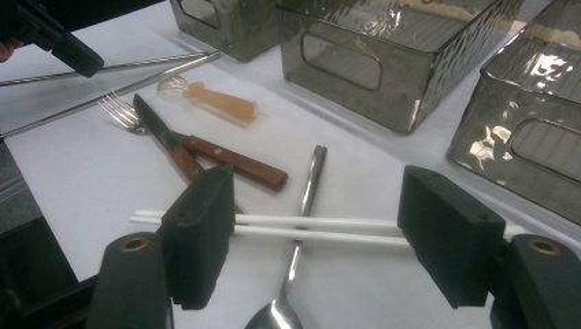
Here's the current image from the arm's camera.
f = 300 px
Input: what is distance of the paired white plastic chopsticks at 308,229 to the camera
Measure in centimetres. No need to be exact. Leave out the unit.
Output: 20
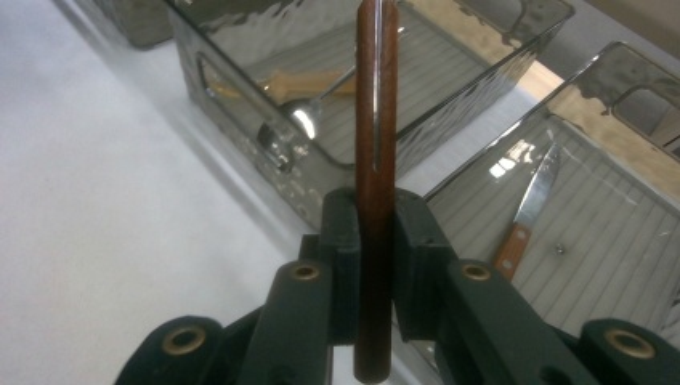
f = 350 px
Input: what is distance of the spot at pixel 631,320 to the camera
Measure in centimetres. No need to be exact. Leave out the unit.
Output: 22
